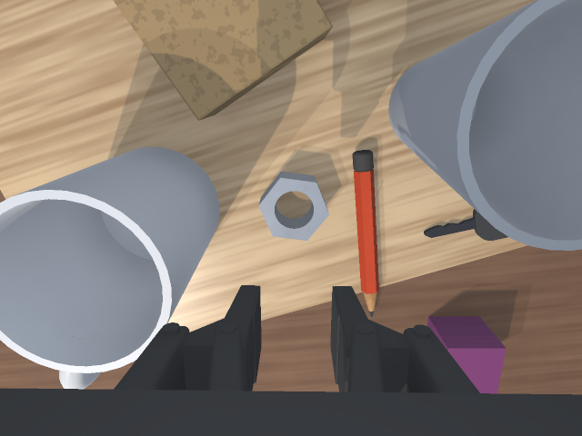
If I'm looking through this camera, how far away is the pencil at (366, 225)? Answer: 21.4 centimeters
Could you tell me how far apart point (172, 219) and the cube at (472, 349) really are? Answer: 17.3 centimeters
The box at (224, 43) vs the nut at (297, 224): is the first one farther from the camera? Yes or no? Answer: no
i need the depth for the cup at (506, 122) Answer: 17.7 centimeters
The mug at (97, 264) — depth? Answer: 19.8 centimeters
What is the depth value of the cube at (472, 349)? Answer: 21.4 centimeters
